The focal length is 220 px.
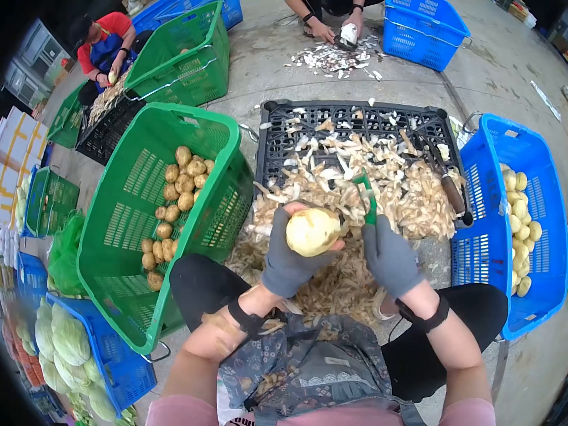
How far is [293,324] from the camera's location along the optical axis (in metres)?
0.53

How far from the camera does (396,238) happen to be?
0.898 ft

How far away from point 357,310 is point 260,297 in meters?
0.52

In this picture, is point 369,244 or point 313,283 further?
point 313,283

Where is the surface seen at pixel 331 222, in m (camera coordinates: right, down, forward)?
(0.055, 0.011, 0.249)

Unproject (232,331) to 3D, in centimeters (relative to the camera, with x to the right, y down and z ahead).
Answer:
(-7.8, 16.9, 27.6)

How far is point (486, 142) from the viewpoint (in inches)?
15.25

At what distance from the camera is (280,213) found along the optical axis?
262 mm

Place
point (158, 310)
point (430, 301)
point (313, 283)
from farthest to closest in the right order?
point (313, 283) > point (158, 310) > point (430, 301)

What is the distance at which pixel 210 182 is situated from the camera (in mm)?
444

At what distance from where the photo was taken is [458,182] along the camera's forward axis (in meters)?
0.43

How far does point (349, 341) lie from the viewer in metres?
0.45

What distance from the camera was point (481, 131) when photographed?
0.41m

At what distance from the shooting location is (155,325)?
39.5 centimetres

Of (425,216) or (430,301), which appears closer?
(430,301)

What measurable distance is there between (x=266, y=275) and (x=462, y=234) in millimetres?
700

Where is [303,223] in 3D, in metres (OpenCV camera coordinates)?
(0.021, 0.011, 0.235)

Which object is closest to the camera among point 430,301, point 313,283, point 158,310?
point 430,301

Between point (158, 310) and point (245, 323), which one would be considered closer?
point (245, 323)

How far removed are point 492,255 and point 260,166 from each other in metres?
0.68

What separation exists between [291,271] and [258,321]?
102 millimetres

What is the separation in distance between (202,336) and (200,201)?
270mm

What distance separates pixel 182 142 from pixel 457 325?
967 mm
